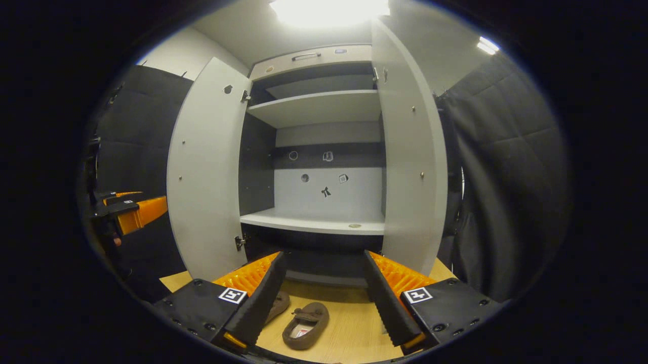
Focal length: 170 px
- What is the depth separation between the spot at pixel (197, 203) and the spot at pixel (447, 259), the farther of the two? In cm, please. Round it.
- My estimate is 44 centimetres.
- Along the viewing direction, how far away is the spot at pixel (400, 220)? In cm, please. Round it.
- Estimated at 24 centimetres.
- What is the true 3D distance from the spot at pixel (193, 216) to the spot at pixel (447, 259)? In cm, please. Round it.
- Approximately 135 centimetres.
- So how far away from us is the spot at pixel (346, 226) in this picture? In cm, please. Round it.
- Estimated at 43 centimetres.
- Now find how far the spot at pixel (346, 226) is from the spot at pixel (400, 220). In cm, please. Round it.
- It's about 21 centimetres.
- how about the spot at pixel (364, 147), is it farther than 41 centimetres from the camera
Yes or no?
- yes
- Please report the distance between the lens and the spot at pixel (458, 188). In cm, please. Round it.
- The depth is 82 centimetres.
